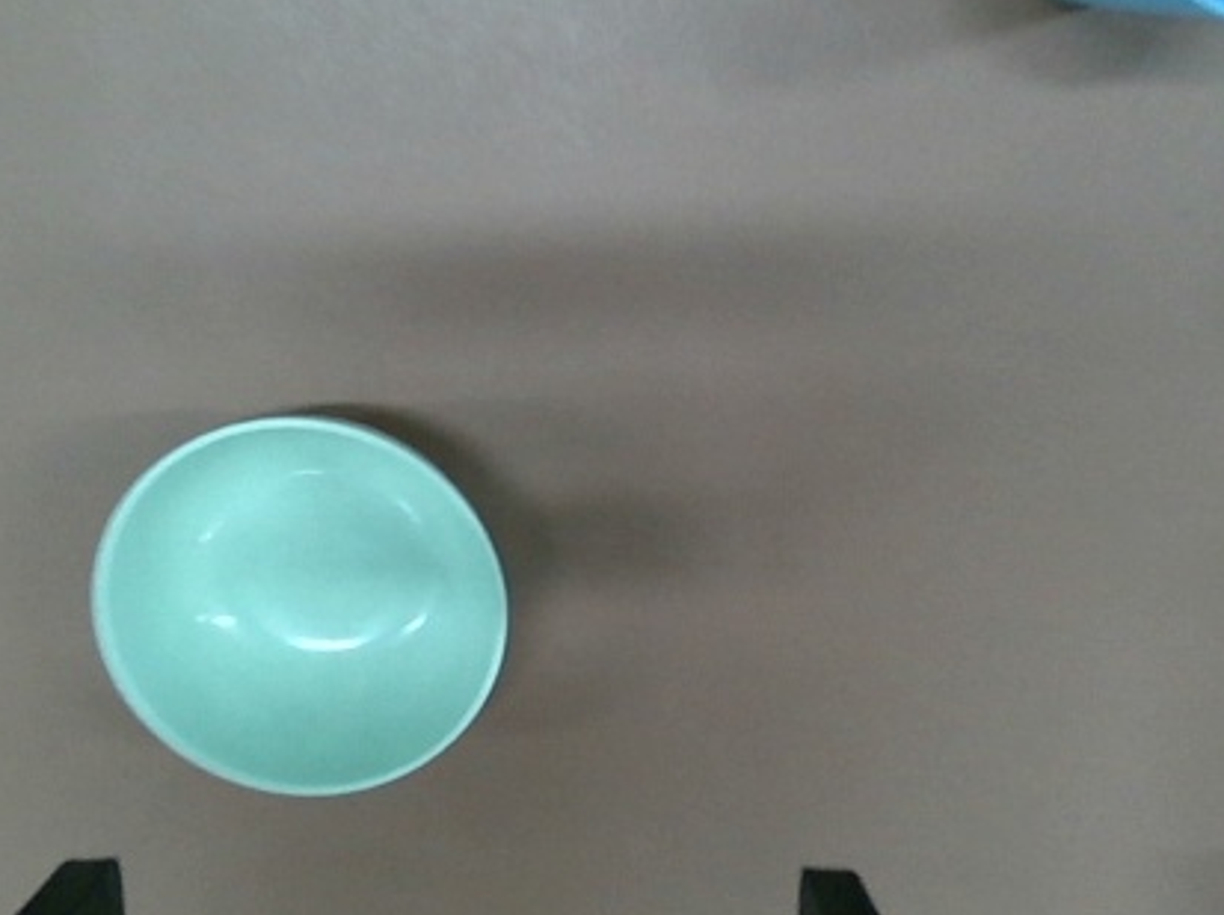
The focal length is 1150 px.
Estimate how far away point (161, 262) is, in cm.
39.4
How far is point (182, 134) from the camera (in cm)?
38.1
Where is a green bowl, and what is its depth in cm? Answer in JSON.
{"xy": [303, 608], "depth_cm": 42.9}
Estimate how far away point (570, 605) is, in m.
0.436
